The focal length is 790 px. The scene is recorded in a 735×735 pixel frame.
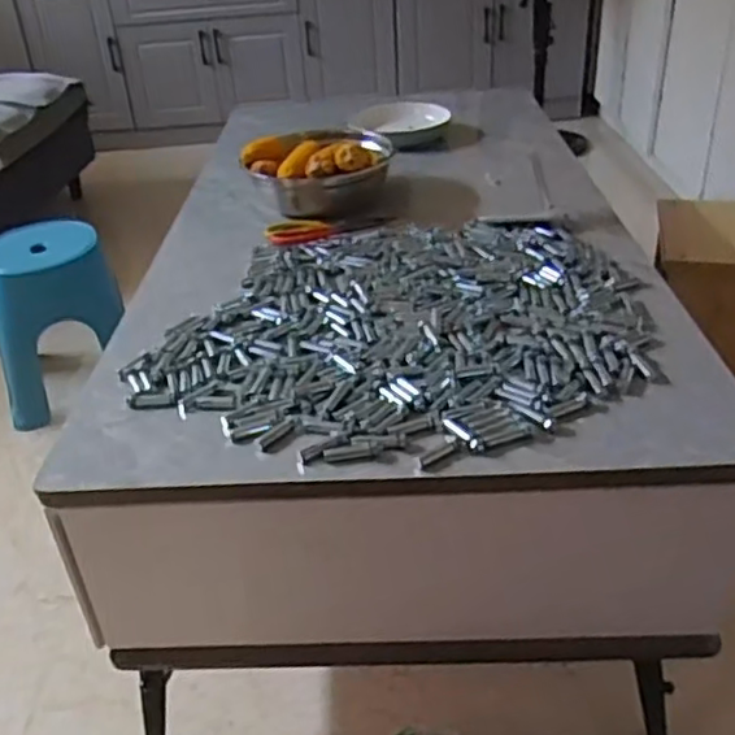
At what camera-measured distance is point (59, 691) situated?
1.101 metres

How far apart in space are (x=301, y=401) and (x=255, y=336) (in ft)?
0.524

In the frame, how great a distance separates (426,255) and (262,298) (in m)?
0.238

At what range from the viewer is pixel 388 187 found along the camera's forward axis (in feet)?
4.180

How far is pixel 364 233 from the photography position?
3.883 ft

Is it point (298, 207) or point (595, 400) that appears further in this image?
point (298, 207)

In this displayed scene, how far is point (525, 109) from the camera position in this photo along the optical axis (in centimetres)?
279.6

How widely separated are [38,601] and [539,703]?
0.786 m

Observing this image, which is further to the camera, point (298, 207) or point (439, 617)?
point (298, 207)

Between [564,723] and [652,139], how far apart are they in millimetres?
2049

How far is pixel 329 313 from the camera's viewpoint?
38.67 inches

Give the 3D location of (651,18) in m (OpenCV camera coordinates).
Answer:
(0.873, -1.075, 2.467)

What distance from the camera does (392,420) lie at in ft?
2.582

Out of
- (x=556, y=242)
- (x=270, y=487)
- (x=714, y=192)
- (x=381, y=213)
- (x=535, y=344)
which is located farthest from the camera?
(x=714, y=192)

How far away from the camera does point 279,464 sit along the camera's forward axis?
0.750 meters

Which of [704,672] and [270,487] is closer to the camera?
[270,487]

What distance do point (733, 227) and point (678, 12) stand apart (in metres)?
0.977

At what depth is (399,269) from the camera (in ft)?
3.514

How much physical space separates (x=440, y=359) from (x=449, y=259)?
0.253m

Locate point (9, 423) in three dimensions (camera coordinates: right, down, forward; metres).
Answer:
(-0.772, 0.122, 1.678)

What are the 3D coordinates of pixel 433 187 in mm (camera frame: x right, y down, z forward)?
(107, -294, 1297)

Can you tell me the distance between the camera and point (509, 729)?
1.009 m

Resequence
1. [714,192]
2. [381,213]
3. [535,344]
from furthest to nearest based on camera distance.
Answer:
1. [714,192]
2. [381,213]
3. [535,344]
